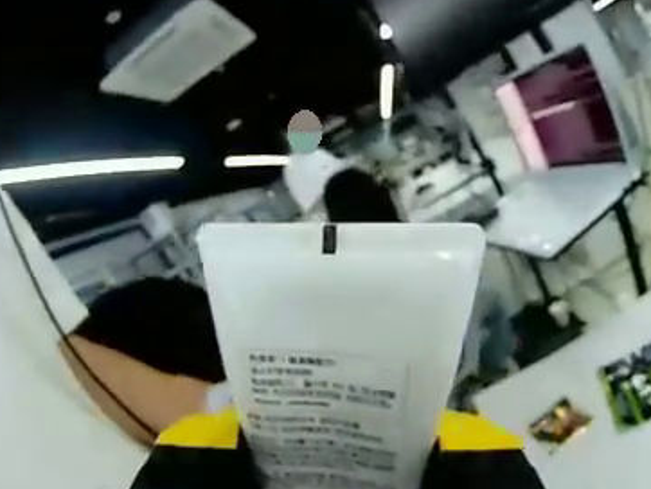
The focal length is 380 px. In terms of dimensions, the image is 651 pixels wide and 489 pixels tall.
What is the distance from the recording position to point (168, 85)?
2.52 metres

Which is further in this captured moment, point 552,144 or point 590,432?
point 552,144

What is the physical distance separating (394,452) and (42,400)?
366 millimetres

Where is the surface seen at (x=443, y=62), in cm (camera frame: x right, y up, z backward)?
(25.4, 39.9, -73.5)

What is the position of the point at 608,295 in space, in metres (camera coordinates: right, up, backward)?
(1.342, -0.254, -1.438)

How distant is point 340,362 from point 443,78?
0.84m

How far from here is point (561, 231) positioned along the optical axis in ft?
1.65

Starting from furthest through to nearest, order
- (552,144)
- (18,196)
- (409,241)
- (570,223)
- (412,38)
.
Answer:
(18,196), (412,38), (552,144), (570,223), (409,241)

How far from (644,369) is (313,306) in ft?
1.47

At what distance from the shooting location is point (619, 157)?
1.586 ft

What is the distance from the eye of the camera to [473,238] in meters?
0.06

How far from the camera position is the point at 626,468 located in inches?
8.57

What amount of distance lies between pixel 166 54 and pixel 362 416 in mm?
2645

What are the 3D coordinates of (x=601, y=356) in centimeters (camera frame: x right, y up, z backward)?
(34.4, -14.4, -37.2)

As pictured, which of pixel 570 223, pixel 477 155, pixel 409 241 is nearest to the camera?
pixel 409 241

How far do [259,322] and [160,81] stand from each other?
2.88 metres

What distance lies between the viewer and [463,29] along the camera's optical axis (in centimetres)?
61.5

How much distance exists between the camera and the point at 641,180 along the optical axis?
462mm

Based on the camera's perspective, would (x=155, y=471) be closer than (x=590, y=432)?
Yes

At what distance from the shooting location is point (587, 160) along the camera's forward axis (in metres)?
0.57

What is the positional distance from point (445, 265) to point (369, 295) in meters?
0.01

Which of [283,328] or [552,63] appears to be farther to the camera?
[552,63]

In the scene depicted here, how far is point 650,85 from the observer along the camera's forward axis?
2.14m
